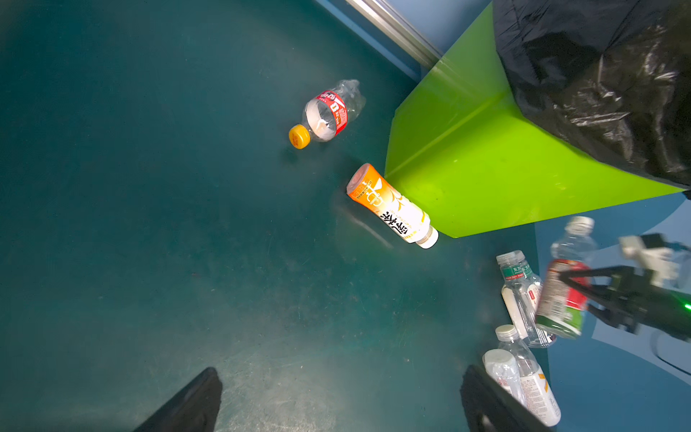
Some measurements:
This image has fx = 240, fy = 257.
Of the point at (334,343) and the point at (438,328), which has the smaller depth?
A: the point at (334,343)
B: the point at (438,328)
A
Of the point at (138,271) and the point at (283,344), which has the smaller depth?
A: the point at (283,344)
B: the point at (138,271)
B
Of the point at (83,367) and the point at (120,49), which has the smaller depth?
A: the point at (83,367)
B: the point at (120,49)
A
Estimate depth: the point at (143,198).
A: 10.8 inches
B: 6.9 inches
A
